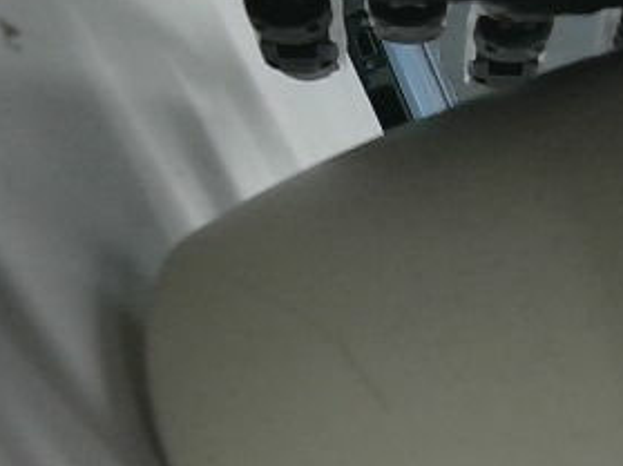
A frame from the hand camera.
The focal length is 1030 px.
- Estimate the distance from the camera to the beige cup at 452,366. In inches, please. Leave out the unit.
= 4.4
- Estimate the distance from the camera to the surface at 3,21. In inches, please. Leave out the unit.
= 6.7
- Estimate the distance from the camera to the surface at 407,324. In inches, please. Leave out the unit.
= 4.5
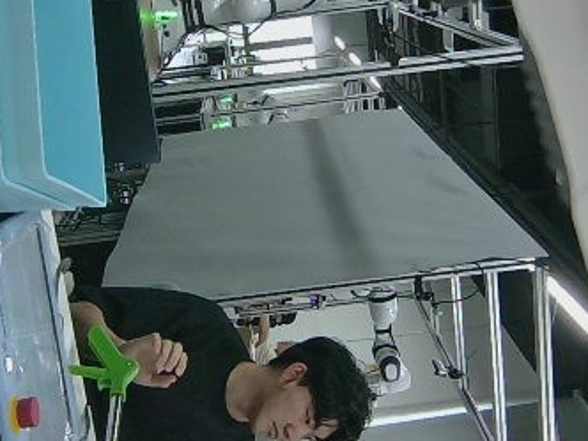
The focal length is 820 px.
- Estimate the distance from the camera to the surface at 533,32. In inches, please. Leave out the unit.
= 3.3
- Estimate the distance from the camera to the surface at 43,388. In inches, please. Leave out the unit.
= 35.4
- Estimate the distance from the camera to the surface at 68,415. In inches, please. Leave out the unit.
= 38.8
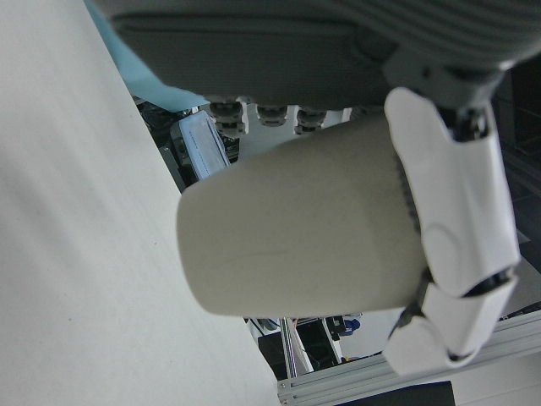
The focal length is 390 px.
- Estimate the distance from the camera to the beige cup at 296,237. In inches, please. Leave out the unit.
= 4.3
- Estimate the distance from the camera to the surface at 494,207. In inches, please. Leave out the unit.
= 2.9
- Estimate the distance from the camera to the surface at 426,271. In inches, please. Leave out the unit.
= 3.7
